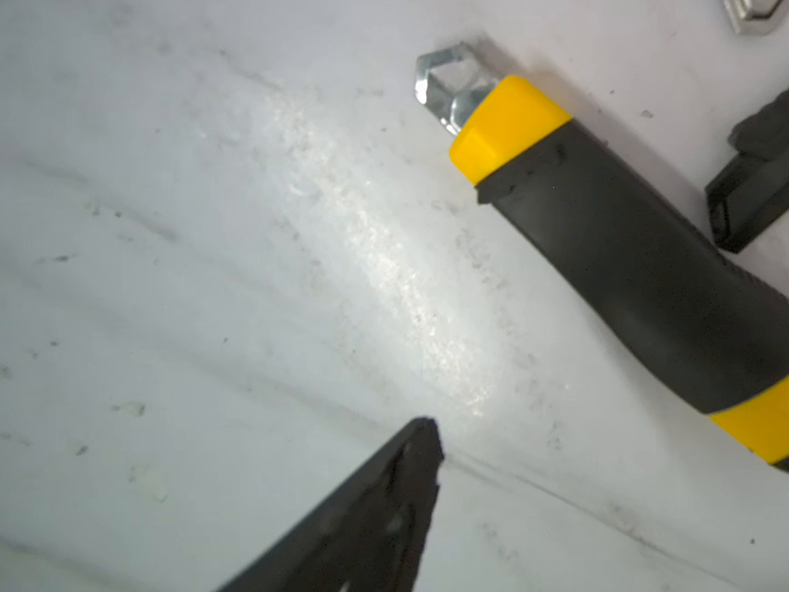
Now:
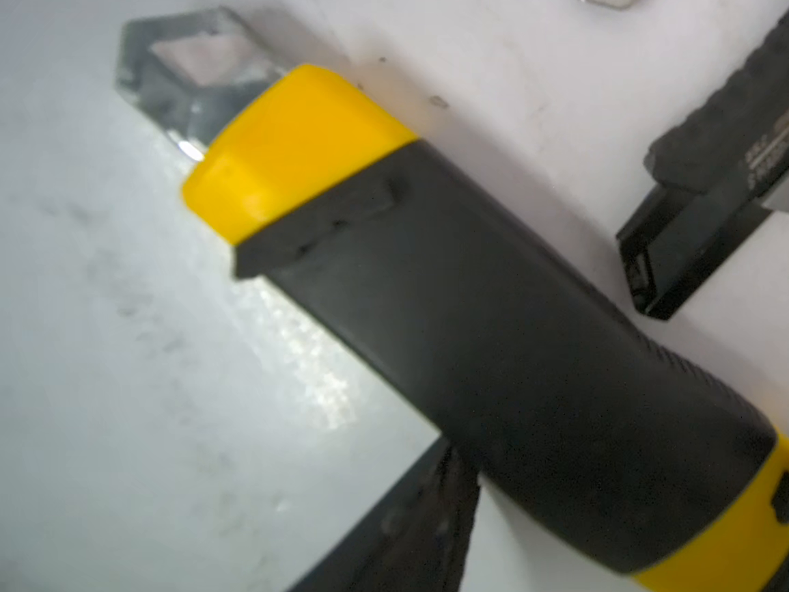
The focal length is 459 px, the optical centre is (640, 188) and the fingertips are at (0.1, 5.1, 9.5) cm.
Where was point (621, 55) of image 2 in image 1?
[765, 64]
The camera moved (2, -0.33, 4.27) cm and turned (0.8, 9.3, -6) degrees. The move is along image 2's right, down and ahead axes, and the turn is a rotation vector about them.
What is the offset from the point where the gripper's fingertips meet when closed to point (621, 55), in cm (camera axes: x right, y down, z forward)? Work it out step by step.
In image 1: (765, 64)
Lens distortion: small
With the camera's turn undone = (765, 64) rotated by (-0.8, -9.3, 6) degrees = (699, 84)
Shift in x = 699 - 621 = 78 px
Pixels from centre = 699 - 640 = 59 px
Depth = (focal length * move right - pixels from centre * move ahead) / shift = (459 * 2 - 59 * 4.27) / 78 = (918 - 251.93) / 78 = 666.07 / 78 = 8.5 cm
Right of the camera ~ -0.4 cm
Down from the camera ~ -2.3 cm
From the fingertips = (right, down, depth) - fingertips = (-0.4, -2.3, 8.5) - (0.1, 5.1, 9.5) = (-0.5, -7.4, -1.0) cm
Would the fingertips close on that exact spot? no
